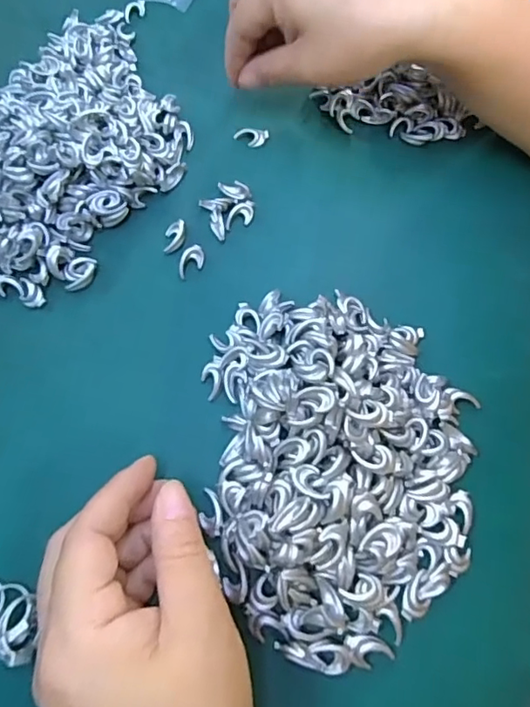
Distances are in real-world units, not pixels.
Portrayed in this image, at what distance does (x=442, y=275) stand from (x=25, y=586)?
0.823 ft

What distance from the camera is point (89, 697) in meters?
0.20

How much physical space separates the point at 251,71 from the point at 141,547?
0.25 metres

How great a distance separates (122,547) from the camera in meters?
0.25

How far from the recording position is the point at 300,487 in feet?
0.84

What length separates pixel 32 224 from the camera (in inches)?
11.46

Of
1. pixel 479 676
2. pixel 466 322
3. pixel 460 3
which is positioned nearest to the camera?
pixel 460 3

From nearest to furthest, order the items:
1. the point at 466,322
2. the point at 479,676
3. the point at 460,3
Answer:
the point at 460,3 < the point at 479,676 < the point at 466,322

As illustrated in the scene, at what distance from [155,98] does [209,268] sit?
0.402 feet

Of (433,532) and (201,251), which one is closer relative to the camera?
(433,532)

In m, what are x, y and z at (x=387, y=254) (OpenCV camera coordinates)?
(0.069, -0.059, 0.292)

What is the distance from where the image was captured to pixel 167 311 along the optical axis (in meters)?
0.30

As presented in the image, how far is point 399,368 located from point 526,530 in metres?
0.09

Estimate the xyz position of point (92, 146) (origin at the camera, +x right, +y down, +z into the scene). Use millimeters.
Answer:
(-102, -125, 296)

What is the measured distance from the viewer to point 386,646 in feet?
0.85

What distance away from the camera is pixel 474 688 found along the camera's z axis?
10.09 inches

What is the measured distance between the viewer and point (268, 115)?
1.030ft

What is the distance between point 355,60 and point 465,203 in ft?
0.36

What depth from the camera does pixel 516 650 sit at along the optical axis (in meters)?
0.26

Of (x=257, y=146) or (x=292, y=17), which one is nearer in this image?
(x=292, y=17)

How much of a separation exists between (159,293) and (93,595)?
147 mm

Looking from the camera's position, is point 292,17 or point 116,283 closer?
point 292,17

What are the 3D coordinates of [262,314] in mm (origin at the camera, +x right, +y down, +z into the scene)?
(-1, -25, 284)
